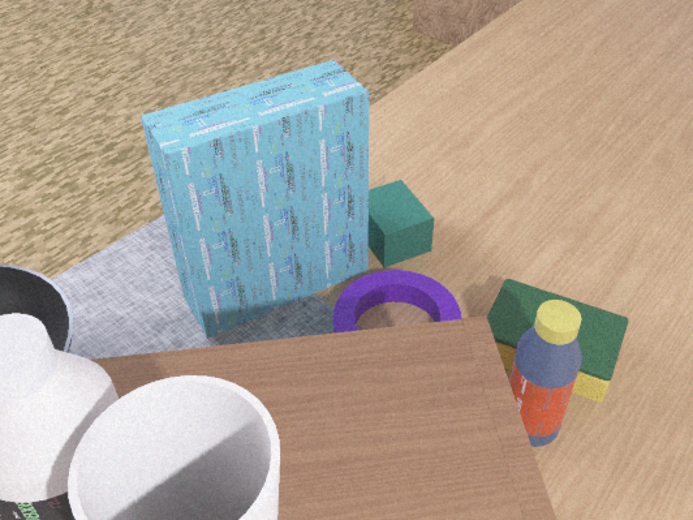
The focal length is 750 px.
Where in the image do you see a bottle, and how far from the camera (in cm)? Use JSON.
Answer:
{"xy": [546, 370], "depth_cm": 52.4}

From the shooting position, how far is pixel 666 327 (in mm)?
672

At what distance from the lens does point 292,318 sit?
2.247ft

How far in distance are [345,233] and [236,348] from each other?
259mm

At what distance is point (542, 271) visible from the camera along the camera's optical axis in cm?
72.5

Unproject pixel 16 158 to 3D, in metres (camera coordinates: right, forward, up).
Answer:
(-0.906, 2.071, 0.280)

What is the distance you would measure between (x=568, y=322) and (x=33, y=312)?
0.451m

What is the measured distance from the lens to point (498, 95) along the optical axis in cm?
95.4

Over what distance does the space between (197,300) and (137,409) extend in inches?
14.26

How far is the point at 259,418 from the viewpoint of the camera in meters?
0.274

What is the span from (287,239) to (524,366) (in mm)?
229

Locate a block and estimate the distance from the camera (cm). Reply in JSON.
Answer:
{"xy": [397, 224], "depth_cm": 71.0}

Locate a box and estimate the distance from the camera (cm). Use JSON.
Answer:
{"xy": [265, 192], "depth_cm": 59.6}

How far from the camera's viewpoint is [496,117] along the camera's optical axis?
917 millimetres

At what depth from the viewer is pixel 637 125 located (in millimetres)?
902

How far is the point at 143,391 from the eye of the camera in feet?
0.919

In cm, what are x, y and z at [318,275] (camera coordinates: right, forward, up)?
(-2.6, 69.3, -1.4)
